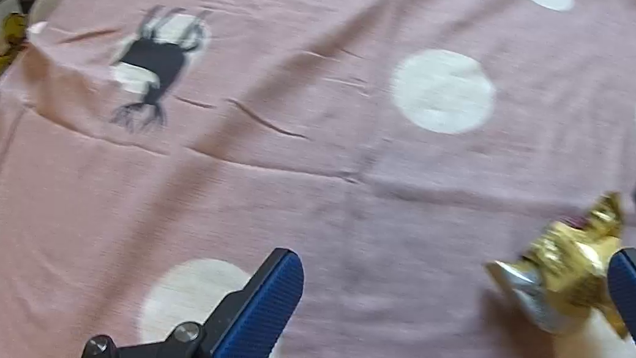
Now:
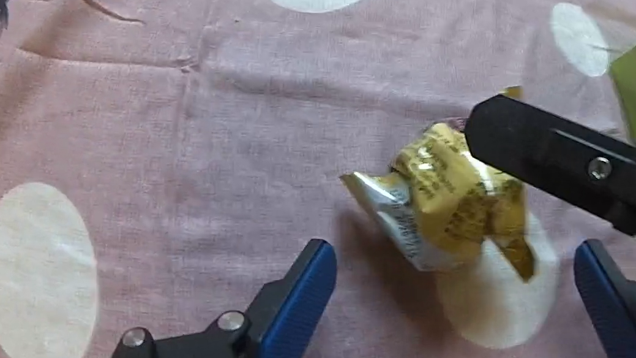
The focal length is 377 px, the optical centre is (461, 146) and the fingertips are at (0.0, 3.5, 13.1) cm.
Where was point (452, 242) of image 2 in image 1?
[574, 310]
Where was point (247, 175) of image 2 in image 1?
[408, 263]
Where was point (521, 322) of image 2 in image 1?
out of view
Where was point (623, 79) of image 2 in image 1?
out of view
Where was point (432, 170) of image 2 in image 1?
[558, 258]
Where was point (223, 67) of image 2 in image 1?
[383, 179]
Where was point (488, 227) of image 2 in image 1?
[597, 297]
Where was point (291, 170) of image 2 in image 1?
[443, 260]
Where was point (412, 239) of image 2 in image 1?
[542, 310]
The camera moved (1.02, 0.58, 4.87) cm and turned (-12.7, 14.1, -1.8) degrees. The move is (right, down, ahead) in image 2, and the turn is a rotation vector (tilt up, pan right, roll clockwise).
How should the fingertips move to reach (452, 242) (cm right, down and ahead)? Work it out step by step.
Match in image 1: (574, 310)
Lens distortion: too large to triangulate
Depth ≈ 11.6 cm
Right of the camera = (x - centre x) * depth / focal length = (452 - 461) * 11.6 / 377 = -0.3 cm
Down from the camera = (y - centre y) * depth / focal length = (242 - 146) * 11.6 / 377 = 3.0 cm
From the fingertips = (right, down, depth) - fingertips = (-0.3, 3.0, 11.6) - (0.0, 3.5, 13.1) = (-0.3, -0.5, -1.5) cm
Would the fingertips close on that exact spot? yes
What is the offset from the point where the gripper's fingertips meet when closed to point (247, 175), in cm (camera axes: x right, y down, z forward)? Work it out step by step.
Match in image 1: (408, 263)
Lens distortion: too large to triangulate
Depth ≈ 12.4 cm
Right of the camera ≈ -8.0 cm
Down from the camera ≈ 1.1 cm
From the fingertips = (right, down, depth) - fingertips = (-8.0, 1.1, 12.4) - (0.0, 3.5, 13.1) = (-8.0, -2.4, -0.7) cm
Would the fingertips close on that exact spot? no
